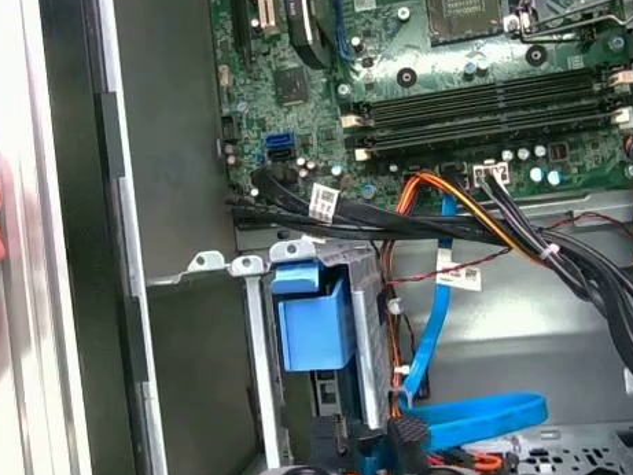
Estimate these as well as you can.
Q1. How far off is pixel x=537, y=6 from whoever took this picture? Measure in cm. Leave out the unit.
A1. 30

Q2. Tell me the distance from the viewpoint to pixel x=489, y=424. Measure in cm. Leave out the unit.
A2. 18

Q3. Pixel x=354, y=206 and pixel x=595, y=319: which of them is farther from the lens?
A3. pixel x=595, y=319

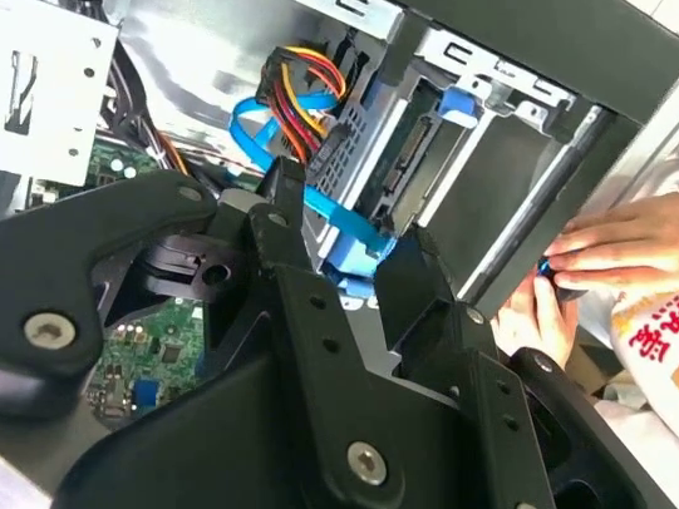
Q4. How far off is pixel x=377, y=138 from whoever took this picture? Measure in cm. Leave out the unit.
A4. 23

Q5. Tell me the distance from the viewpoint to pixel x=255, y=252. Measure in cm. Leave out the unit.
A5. 10

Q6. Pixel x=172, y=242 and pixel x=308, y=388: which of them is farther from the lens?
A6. pixel x=172, y=242

